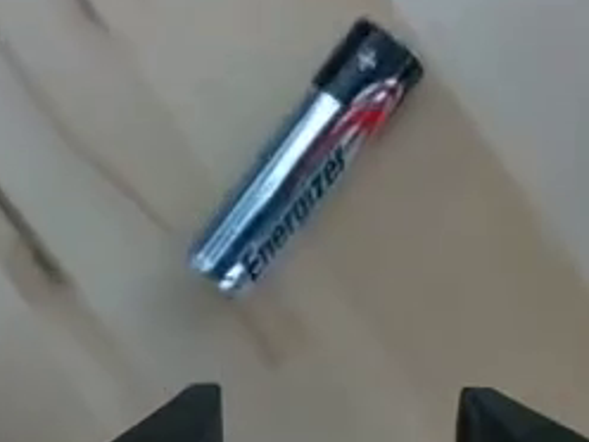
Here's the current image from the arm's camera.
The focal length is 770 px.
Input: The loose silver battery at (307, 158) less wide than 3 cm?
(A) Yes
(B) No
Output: (A) Yes
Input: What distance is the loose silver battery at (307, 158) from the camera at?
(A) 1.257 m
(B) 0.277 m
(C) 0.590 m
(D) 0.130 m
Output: (D) 0.130 m
